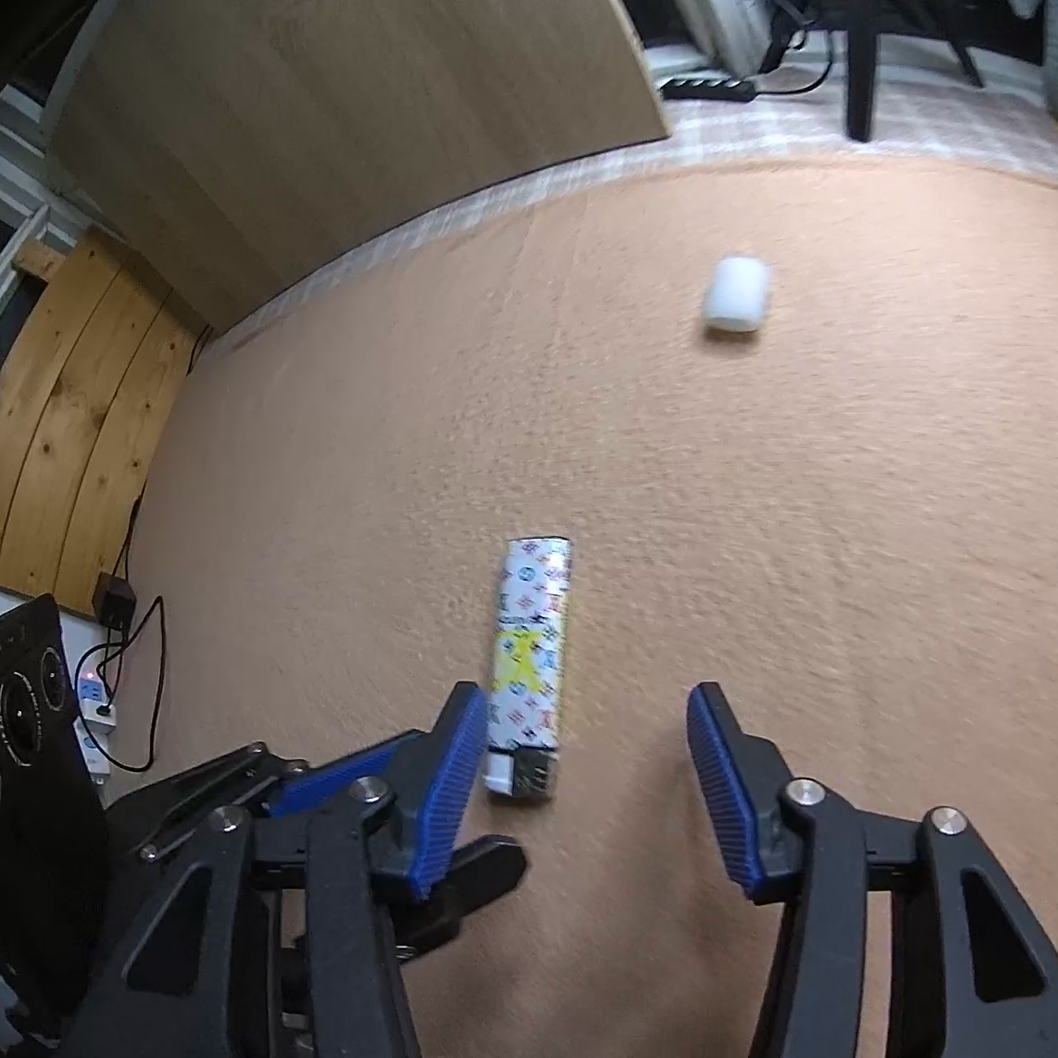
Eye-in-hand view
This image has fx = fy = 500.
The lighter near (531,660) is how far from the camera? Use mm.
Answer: 149
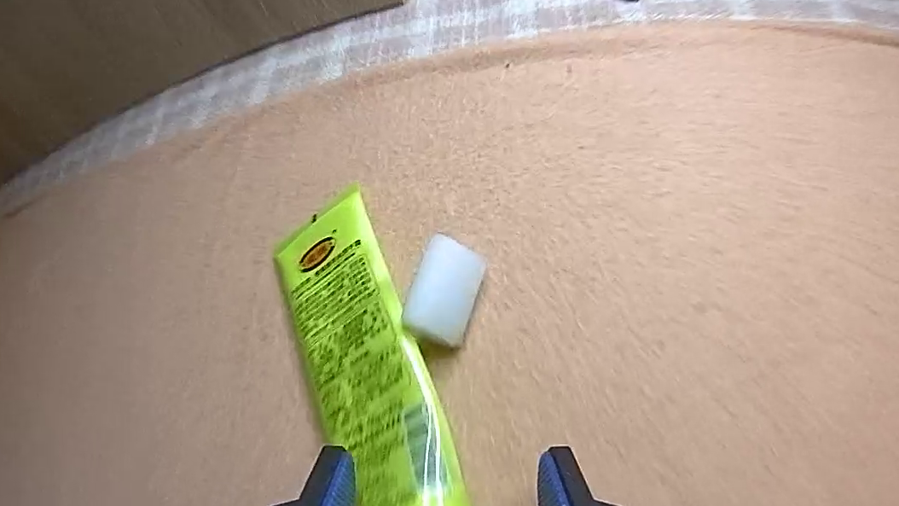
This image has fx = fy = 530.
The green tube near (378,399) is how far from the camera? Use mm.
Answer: 153
